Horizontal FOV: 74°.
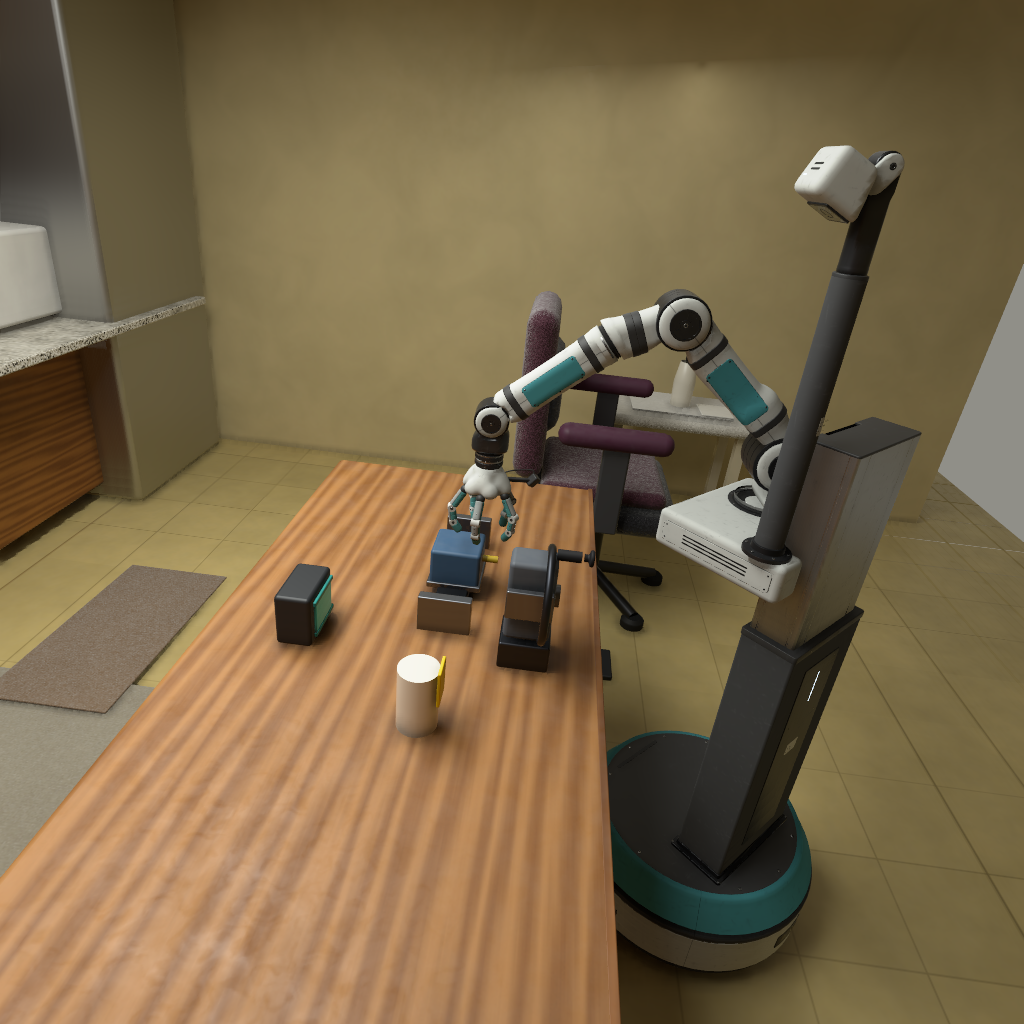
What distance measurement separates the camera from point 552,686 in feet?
4.241

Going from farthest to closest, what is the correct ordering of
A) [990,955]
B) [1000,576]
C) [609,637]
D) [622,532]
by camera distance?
[1000,576] > [609,637] > [622,532] > [990,955]

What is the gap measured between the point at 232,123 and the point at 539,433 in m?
2.456

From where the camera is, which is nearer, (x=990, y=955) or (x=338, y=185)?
(x=990, y=955)

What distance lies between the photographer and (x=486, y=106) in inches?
132.21

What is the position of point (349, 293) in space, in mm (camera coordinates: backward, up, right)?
(-3818, 1225, -911)

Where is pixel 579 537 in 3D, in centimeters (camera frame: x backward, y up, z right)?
(-183.1, -6.9, 18.2)

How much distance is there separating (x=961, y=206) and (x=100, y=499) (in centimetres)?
455.3

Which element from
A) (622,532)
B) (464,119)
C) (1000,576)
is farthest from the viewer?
(1000,576)

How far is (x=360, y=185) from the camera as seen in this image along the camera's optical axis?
3.565 metres

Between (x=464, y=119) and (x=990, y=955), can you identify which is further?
(x=464, y=119)

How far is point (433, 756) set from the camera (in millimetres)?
1114

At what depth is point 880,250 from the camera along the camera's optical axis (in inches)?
137.73

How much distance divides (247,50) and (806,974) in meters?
4.291

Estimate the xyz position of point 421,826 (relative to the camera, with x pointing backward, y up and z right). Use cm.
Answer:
(-99.5, -46.0, -13.2)

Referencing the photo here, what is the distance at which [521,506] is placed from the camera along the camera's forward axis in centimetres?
196.4

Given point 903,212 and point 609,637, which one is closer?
point 609,637

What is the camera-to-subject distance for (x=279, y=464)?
4023mm

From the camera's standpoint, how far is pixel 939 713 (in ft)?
8.533

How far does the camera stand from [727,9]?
3108mm

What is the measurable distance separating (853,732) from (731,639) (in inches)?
23.13

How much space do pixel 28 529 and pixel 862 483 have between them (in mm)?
3226

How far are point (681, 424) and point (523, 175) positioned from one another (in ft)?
4.971
